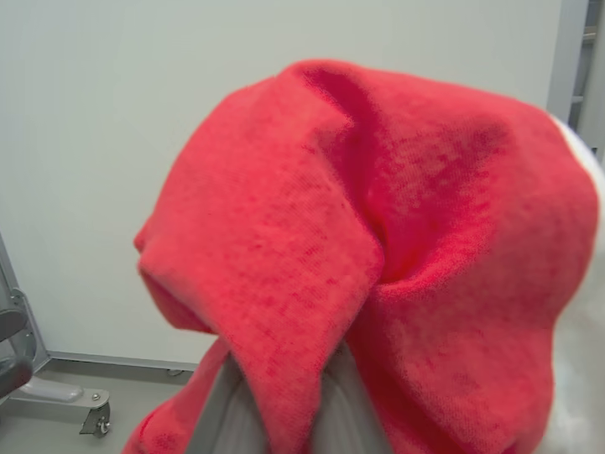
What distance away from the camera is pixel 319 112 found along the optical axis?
0.094m

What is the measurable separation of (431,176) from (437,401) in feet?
0.165

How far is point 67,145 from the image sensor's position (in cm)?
68.8

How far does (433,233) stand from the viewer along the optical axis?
95 mm

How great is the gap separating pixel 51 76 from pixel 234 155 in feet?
2.343

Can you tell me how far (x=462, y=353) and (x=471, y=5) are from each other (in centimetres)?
57.4

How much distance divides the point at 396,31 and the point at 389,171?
0.542m

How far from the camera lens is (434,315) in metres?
0.092

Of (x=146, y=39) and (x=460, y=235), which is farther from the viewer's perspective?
(x=146, y=39)

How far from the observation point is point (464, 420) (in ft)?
0.308

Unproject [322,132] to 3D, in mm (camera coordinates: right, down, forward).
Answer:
(4, -21, 92)

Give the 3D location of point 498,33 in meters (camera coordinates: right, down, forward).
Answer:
(0.250, -0.246, 0.554)

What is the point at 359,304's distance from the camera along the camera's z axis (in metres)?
0.086

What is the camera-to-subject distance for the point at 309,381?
0.074m

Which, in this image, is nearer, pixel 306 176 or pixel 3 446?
pixel 306 176

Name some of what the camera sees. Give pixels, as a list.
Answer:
- jersey [374,238]

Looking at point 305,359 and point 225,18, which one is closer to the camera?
point 305,359

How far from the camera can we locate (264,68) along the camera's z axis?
1.974ft
